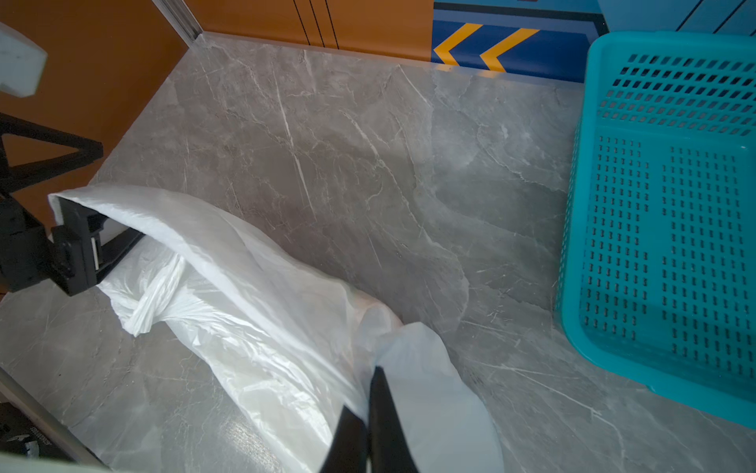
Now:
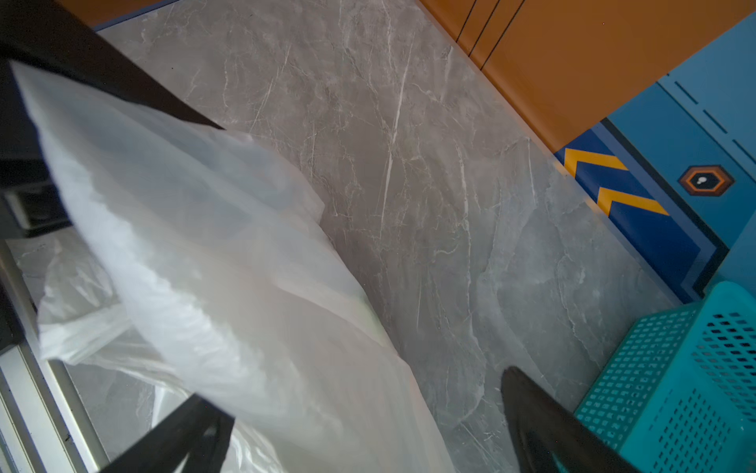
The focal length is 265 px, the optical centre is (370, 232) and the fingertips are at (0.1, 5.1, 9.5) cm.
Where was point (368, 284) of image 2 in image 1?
[324, 262]
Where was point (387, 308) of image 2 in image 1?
[349, 270]
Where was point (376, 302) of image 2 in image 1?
[337, 271]
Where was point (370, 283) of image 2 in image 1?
[325, 260]
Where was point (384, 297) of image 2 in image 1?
[342, 262]
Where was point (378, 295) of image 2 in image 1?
[336, 264]
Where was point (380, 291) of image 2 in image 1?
[336, 261]
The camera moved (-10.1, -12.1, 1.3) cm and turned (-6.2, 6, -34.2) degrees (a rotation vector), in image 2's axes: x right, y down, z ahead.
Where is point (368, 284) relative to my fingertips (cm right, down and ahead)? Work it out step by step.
Same point in image 1: (324, 262)
Lens distortion: small
Without the rotation = (324, 262) rotated by (6.2, -6, 34.2) degrees = (296, 195)
Shift in y = 195 − 284 = -89 px
Pixels from centre = 195 − 232 = -37 px
Depth = (focal length × move down − pixels from centre × move ahead) ÷ shift = (265 × (-12.1) − (-37) × 1.3) ÷ (-89) = (-3206.5 − (-48.1)) ÷ (-89) = -3158.4 ÷ (-89) = 35.5 cm
Right of the camera ≈ -0.2 cm
Down from the camera ≈ 6.5 cm
Offset = (right, down, depth) − fingertips = (-0.2, 6.5, 35.5) − (0.1, 5.1, 9.5) = (-0.3, 1.4, 26.0) cm
Between the fingers? no
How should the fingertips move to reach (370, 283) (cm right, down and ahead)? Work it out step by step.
Same point in image 1: (325, 260)
Lens distortion: small
Without the rotation = (325, 260) rotated by (6.2, -6, 34.2) degrees = (298, 194)
Shift in y = 194 − 283 = -89 px
Pixels from centre = 194 − 232 = -38 px
Depth = (focal length × move down − pixels from centre × move ahead) ÷ shift = (265 × (-12.1) − (-38) × 1.3) ÷ (-89) = (-3206.5 − (-49.4)) ÷ (-89) = -3157.1 ÷ (-89) = 35.5 cm
Right of the camera ≈ 0.0 cm
Down from the camera ≈ 6.4 cm
Offset = (right, down, depth) − fingertips = (0.0, 6.4, 35.5) − (0.1, 5.1, 9.5) = (-0.1, 1.3, 26.0) cm
Between the fingers? no
